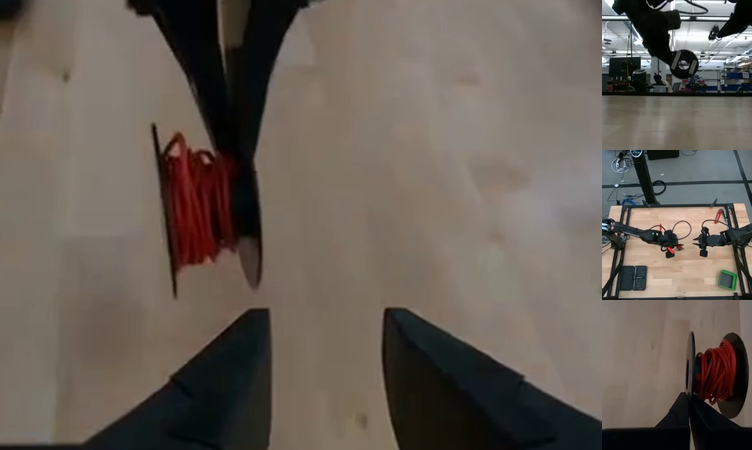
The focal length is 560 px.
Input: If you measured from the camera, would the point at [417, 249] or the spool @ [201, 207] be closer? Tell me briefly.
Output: Going with the spool @ [201, 207].
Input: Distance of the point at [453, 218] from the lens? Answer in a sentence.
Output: It's 36.2 centimeters away.
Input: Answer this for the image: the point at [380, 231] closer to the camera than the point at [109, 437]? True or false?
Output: false
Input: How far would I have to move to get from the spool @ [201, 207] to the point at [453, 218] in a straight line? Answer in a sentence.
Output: I'd say 20.3 centimeters.
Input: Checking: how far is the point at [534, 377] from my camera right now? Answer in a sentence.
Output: It's roughly 30.8 centimeters from the lens.
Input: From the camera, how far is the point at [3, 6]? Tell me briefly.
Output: Around 39.0 centimeters.
